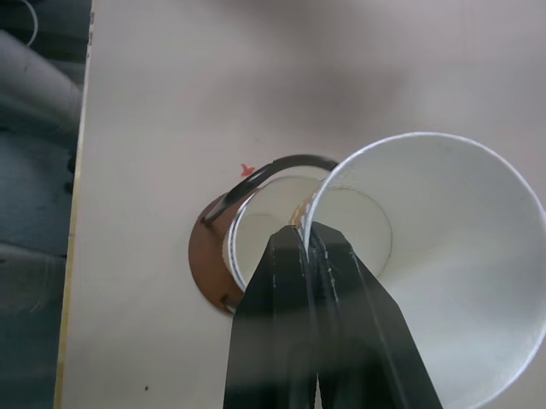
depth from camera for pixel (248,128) approximately 11.5 in
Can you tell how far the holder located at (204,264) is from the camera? approximately 10.4 in
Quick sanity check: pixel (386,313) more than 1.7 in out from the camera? yes
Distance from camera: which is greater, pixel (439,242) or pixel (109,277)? pixel (109,277)
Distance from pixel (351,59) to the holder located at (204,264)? approximately 9.6 in
